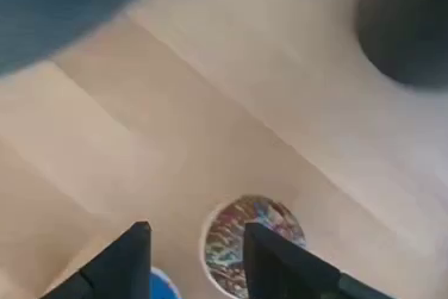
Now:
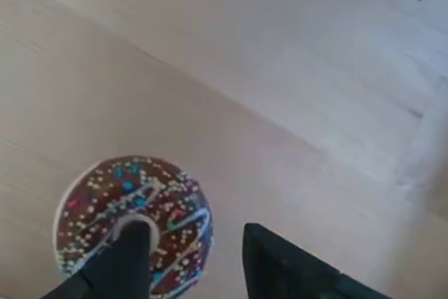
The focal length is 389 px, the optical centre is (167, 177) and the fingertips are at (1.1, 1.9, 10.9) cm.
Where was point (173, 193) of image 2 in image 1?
[287, 224]
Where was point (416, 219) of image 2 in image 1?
out of view
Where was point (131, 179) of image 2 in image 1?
[263, 208]
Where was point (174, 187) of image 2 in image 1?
[288, 220]
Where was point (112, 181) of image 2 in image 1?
[251, 207]
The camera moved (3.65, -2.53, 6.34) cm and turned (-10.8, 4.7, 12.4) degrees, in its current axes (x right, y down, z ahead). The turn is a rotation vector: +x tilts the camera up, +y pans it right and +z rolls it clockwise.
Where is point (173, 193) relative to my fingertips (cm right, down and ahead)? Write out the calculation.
Same point in image 1: (287, 224)
Lens distortion: small
With the camera's turn undone = (287, 224) rotated by (10.8, -4.7, -12.4) degrees = (252, 128)
Disparity in x = 252 - 173 = 79 px
Pixels from centre = 252 - 167 = 85 px
Depth = (focal length * move right - pixels from centre * move ahead) / disparity = (389 * 3.65 - 85 * 6.34) / 79 = (1419.85 - 538.9) / 79 = 880.95 / 79 = 11.2 cm
Right of the camera = (x - centre x) * depth / focal length = (173 - 167) * 11.2 / 389 = 0.2 cm
Down from the camera = (y - centre y) * depth / focal length = (193 - 177) * 11.2 / 389 = 0.5 cm
From the fingertips = (right, down, depth) - fingertips = (0.2, 0.5, 11.2) - (1.1, 1.9, 10.9) = (-0.9, -1.4, 0.3) cm
Between the fingers? maybe
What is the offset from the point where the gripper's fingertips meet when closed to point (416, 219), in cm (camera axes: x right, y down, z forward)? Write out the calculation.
Same point in image 1: out of view, so can't triangulate
Depth by eye: about 13.6 cm
Right of the camera = (x - centre x) * depth / focal length = (416 - 167) * 13.6 / 389 = 8.7 cm
Down from the camera = (y - centre y) * depth / focal length = (219 - 177) * 13.6 / 389 = 1.5 cm
From the fingertips = (right, down, depth) - fingertips = (8.7, 1.5, 13.6) - (1.1, 1.9, 10.9) = (7.6, -0.4, 2.7) cm
Between the fingers? no
